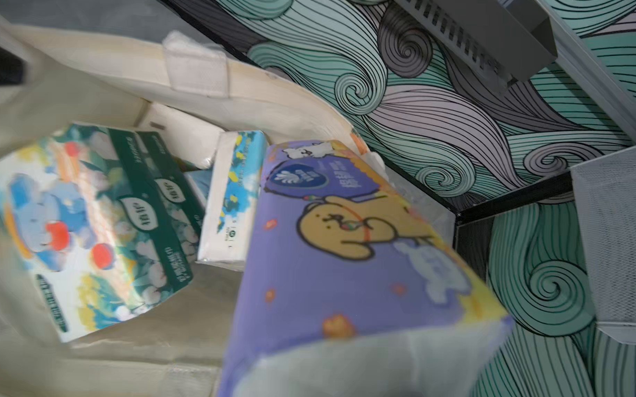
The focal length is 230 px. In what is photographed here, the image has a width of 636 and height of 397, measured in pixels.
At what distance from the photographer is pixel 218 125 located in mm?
250

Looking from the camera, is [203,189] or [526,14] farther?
[526,14]

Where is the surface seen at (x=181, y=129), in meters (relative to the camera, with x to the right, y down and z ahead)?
(-0.143, -0.068, 0.254)

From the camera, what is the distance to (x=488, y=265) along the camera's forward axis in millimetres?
578

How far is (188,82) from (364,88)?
1.471 ft

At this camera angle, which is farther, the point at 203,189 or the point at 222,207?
the point at 203,189

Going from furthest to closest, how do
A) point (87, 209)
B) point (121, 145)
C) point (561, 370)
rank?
point (561, 370) > point (121, 145) > point (87, 209)

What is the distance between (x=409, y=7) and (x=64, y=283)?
0.42 metres

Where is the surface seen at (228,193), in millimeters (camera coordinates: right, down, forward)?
(-84, -5, 227)

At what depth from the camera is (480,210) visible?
0.66m

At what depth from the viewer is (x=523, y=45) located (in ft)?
0.86

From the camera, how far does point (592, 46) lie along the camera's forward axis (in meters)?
0.34

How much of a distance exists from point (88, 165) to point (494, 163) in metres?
0.72

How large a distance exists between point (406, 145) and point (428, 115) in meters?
0.10

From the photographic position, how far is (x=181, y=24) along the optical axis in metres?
0.54

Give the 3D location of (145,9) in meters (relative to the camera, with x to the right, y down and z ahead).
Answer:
(-0.369, -0.379, 0.517)

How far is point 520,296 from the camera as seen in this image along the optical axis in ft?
1.55

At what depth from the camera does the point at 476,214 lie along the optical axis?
0.67 m

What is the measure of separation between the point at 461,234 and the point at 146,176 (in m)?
0.78

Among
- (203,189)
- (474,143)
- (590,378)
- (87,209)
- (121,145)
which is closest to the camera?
(87,209)

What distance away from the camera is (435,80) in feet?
1.58

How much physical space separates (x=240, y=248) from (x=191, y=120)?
0.14m

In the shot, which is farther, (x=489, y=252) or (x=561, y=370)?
(x=489, y=252)
